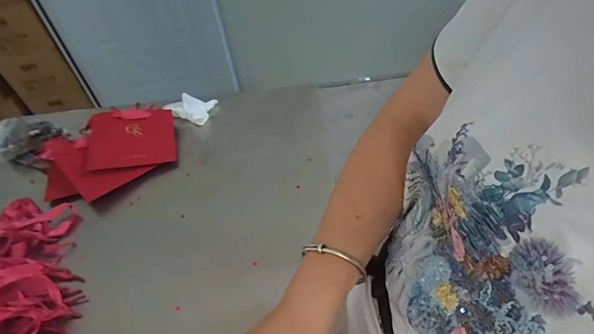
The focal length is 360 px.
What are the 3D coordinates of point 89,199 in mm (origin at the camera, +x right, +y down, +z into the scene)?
(-338, 53, 583)

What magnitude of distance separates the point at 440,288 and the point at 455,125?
11.0 centimetres

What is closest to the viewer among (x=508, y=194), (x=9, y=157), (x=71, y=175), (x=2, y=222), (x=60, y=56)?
(x=508, y=194)

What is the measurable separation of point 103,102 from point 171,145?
1.841 meters

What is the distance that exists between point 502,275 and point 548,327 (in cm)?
3.7

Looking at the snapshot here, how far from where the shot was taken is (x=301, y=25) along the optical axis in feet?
1.602

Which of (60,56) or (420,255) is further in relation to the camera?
(60,56)

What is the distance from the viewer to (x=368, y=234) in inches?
11.72

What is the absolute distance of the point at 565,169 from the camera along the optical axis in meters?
0.160

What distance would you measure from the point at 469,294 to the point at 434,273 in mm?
31

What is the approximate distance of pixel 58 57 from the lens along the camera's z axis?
6.024 ft

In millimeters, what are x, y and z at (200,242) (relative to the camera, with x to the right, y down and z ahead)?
(-172, 135, 641)

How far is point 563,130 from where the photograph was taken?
0.526 ft

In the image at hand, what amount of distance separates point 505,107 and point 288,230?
538 mm

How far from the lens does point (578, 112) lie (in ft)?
0.514

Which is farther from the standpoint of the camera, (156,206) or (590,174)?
(156,206)

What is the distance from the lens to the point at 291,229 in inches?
27.20

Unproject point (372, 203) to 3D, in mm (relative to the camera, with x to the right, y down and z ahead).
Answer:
(63, 31, 301)

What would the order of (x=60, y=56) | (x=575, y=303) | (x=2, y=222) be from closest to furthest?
(x=575, y=303) < (x=2, y=222) < (x=60, y=56)

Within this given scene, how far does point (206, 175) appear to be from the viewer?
632 mm

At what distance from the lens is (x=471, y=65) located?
236 millimetres

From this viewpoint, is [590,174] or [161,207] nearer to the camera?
[590,174]

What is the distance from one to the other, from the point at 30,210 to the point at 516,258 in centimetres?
65.2
